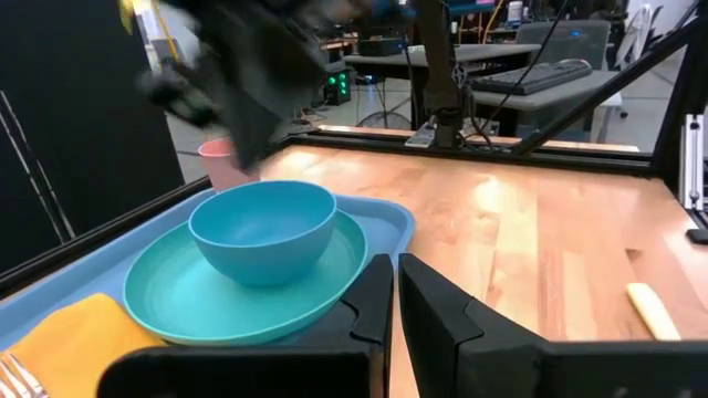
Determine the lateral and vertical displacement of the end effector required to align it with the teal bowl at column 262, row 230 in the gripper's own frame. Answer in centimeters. 12.5 centimetres to the left, 12.3 centimetres down.
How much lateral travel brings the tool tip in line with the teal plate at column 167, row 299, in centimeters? 20.4 centimetres to the left.
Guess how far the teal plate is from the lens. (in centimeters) 36.4 centimetres.
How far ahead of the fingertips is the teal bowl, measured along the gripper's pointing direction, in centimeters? 29.7 centimetres.
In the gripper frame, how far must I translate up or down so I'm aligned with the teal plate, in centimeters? 16.1 centimetres down.
